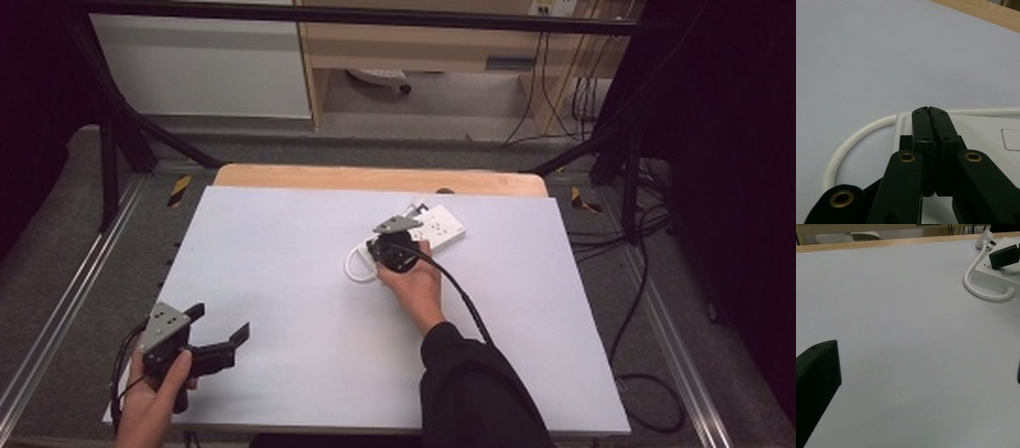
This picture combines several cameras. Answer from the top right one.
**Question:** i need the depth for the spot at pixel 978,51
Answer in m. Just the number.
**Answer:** 0.204

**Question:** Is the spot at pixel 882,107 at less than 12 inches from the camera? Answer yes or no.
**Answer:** Yes.

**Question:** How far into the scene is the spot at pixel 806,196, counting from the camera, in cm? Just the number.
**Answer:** 12.0

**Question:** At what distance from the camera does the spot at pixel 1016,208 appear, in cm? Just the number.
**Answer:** 4.8

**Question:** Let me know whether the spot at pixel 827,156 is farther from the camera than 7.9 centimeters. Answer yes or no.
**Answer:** Yes.

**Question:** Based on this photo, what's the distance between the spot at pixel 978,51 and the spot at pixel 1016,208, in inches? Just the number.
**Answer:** 7.2

